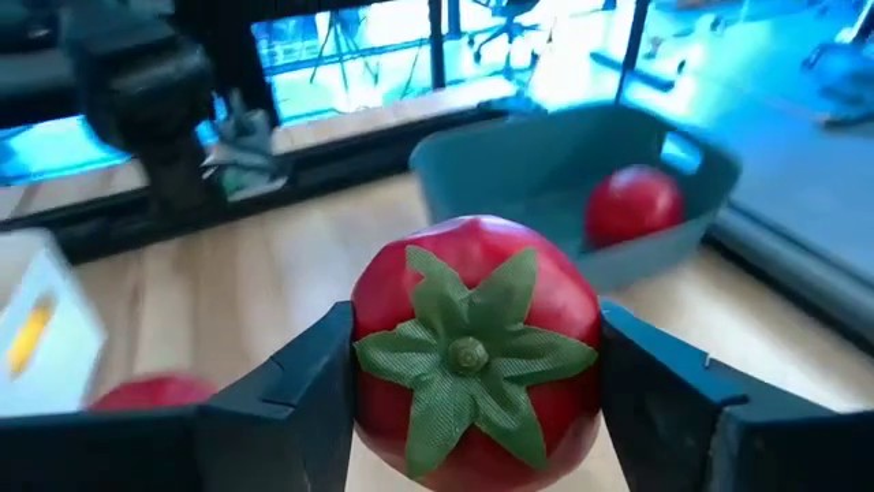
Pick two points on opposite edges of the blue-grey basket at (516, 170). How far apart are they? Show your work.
True size ≈ 18.9 cm
Opposite edges: (455, 130), (702, 235)
Size in the image = sqrt((702 - 455)^2 + (235 - 130)^2) = 268 px
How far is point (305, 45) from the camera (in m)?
3.017
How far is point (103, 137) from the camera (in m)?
0.323
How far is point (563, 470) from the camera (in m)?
0.089
